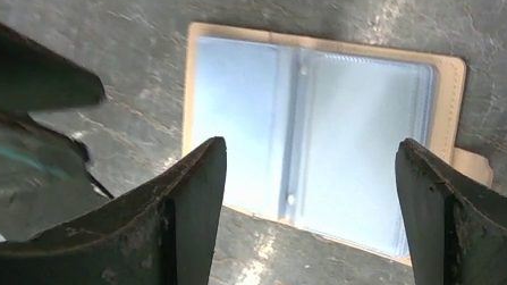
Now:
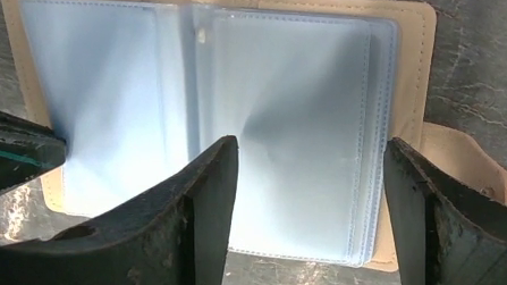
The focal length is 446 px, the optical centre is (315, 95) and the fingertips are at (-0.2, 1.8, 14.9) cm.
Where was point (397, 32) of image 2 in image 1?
[433, 73]
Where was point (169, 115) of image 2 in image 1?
[275, 131]
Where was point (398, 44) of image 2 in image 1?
[434, 83]
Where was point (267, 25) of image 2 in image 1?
[344, 64]
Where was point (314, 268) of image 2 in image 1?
[373, 270]
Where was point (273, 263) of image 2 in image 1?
[342, 261]
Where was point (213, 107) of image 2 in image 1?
[303, 126]
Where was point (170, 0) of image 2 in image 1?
[287, 44]
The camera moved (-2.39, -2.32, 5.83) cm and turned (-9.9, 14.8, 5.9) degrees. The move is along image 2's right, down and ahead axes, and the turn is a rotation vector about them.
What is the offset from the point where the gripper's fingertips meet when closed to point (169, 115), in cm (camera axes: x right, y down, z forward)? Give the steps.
Match in image 1: (275, 131)
Lens distortion: small
Corrected for the turn = (275, 131) rotated by (9.9, -14.8, -5.9) degrees = (153, 64)
Shift in y = 64 - 115 = -51 px
Pixels from centre = 64 - 95 = -31 px
Depth = (focal length * move down - pixels from centre * move ahead) / shift = (446 * (-2.32) - (-31) * 5.83) / (-51) = (-1034.72 - (-180.73)) / (-51) = -853.99 / (-51) = 16.7 cm
Right of the camera = (x - centre x) * depth / focal length = (169 - 315) * 16.7 / 446 = -5.5 cm
Down from the camera = (y - centre y) * depth / focal length = (115 - 95) * 16.7 / 446 = 0.7 cm
Offset = (right, down, depth) - fingertips = (-5.5, 0.7, 16.7) - (-0.2, 1.8, 14.9) = (-5.3, -1.1, 1.8) cm
Between the fingers? no
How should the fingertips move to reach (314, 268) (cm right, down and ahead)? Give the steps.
Match in image 1: (373, 270)
Lens distortion: small
Corrected for the turn = (373, 270) rotated by (9.9, -14.8, -5.9) degrees = (270, 185)
Shift in y = 185 - 268 = -83 px
Pixels from centre = 185 - 95 = 90 px
Depth = (focal length * move down - pixels from centre * move ahead) / shift = (446 * (-2.32) - 90 * 5.83) / (-83) = (-1034.72 - 524.7) / (-83) = -1559.42 / (-83) = 18.8 cm
Right of the camera = (x - centre x) * depth / focal length = (314 - 315) * 18.8 / 446 = 0.0 cm
Down from the camera = (y - centre y) * depth / focal length = (268 - 95) * 18.8 / 446 = 7.3 cm
Offset = (right, down, depth) - fingertips = (0.0, 7.3, 18.8) - (-0.2, 1.8, 14.9) = (0.2, 5.5, 3.9) cm
Between the fingers? no
